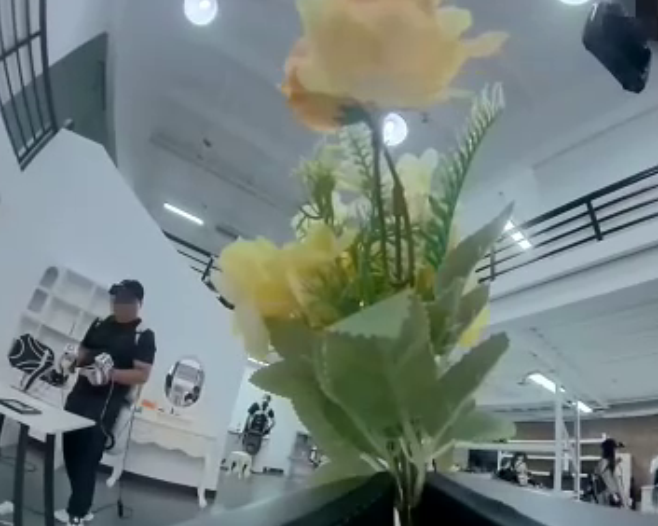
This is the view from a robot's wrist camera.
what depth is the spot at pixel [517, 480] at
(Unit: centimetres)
144.4 cm
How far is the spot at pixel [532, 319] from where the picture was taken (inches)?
88.0 in
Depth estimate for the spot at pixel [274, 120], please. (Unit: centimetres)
531.7 cm
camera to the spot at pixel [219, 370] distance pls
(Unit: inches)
127.9 in
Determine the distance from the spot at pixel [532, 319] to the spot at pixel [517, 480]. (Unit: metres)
1.540 m
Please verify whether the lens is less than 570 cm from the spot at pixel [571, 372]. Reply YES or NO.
YES
